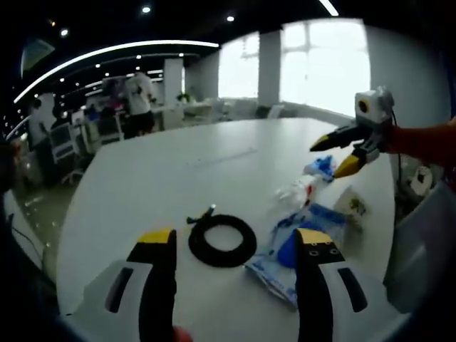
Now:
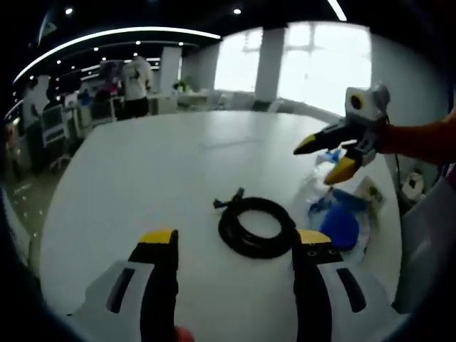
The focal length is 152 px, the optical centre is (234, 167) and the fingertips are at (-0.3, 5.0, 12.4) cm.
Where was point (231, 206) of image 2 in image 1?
[199, 223]
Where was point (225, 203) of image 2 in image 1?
[195, 220]
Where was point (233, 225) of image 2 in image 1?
[199, 240]
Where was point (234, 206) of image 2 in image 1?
[202, 222]
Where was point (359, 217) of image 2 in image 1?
[335, 232]
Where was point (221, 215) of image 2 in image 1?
[191, 230]
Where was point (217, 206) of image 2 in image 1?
[190, 222]
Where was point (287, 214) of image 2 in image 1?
[251, 230]
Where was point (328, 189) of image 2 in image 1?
[303, 204]
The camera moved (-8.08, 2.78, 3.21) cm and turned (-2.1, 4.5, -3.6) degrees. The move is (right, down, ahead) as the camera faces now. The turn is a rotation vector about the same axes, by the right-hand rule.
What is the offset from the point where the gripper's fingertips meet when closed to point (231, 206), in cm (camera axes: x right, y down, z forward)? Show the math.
In image 1: (199, 223)
Lens distortion: small
Without the rotation = (199, 223) rotated by (2.1, -4.5, 3.6) degrees = (183, 215)
Shift in x = 183 − 231 = -48 px
Pixels from centre = 183 − 234 = -51 px
Depth = (focal length × move right − pixels from centre × move ahead) ÷ shift = (152 × (-8.08) − (-51) × 3.21) ÷ (-48) = (-1228.16 − (-163.71)) ÷ (-48) = -1064.45 ÷ (-48) = 22.2 cm
Right of the camera ≈ -0.4 cm
Down from the camera ≈ 6.0 cm
Offset = (right, down, depth) − fingertips = (-0.4, 6.0, 22.2) − (-0.3, 5.0, 12.4) = (-0.1, 1.0, 9.8) cm
Between the fingers? no
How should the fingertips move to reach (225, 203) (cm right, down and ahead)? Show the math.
In image 1: (195, 220)
Lens distortion: small
Without the rotation = (195, 220) rotated by (2.1, -4.5, 3.6) degrees = (179, 212)
Shift in x = 179 − 225 = -46 px
Pixels from centre = 179 − 234 = -55 px
Depth = (focal length × move right − pixels from centre × move ahead) ÷ shift = (152 × (-8.08) − (-55) × 3.21) ÷ (-46) = (-1228.16 − (-176.55)) ÷ (-46) = -1051.61 ÷ (-46) = 22.9 cm
Right of the camera = (x − centre x) × depth ÷ focal length = (225 − 234) × 22.9 ÷ 152 = -1.4 cm
Down from the camera = (y − centre y) × depth ÷ focal length = (203 − 167) × 22.9 ÷ 152 = 5.4 cm
Offset = (right, down, depth) − fingertips = (-1.4, 5.4, 22.9) − (-0.3, 5.0, 12.4) = (-1.1, 0.4, 10.5) cm
Between the fingers? no
